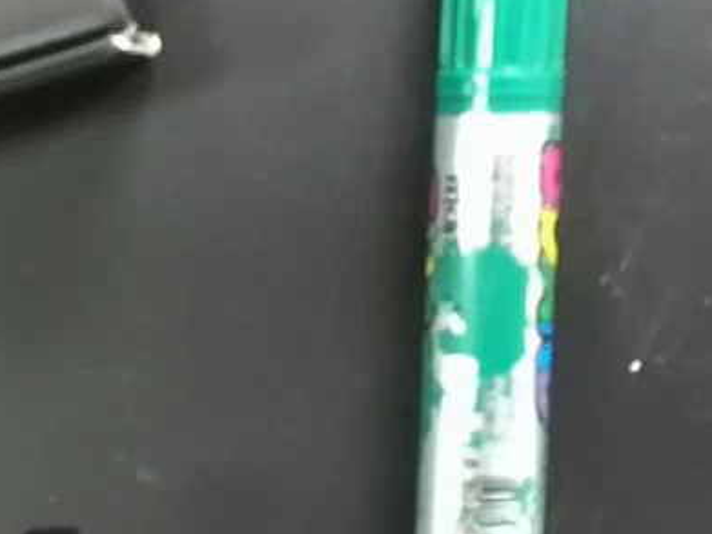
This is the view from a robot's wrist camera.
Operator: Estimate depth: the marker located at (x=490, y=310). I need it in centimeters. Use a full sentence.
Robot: The distance between the lens and the marker located at (x=490, y=310) is 19.0 cm.
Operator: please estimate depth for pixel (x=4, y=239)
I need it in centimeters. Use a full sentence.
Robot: Pixel (x=4, y=239) sits 20.2 cm from the camera.
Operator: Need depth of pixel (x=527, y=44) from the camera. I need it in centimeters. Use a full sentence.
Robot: The distance between the lens and pixel (x=527, y=44) is 18.6 cm.
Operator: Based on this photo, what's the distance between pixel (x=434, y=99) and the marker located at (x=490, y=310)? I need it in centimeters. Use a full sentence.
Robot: Pixel (x=434, y=99) and the marker located at (x=490, y=310) sit about 3.3 cm from each other.
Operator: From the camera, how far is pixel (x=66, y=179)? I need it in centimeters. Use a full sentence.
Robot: The camera depth at pixel (x=66, y=179) is 20.1 cm.
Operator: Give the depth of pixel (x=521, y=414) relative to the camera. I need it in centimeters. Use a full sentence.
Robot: Pixel (x=521, y=414) sits 19.4 cm from the camera.
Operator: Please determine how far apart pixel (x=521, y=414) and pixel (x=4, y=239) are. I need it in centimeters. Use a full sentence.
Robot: The real-world distance between pixel (x=521, y=414) and pixel (x=4, y=239) is approximately 8.2 cm.
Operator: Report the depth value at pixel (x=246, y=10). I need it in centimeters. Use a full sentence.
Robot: Pixel (x=246, y=10) lies at roughly 19.8 cm from the camera.
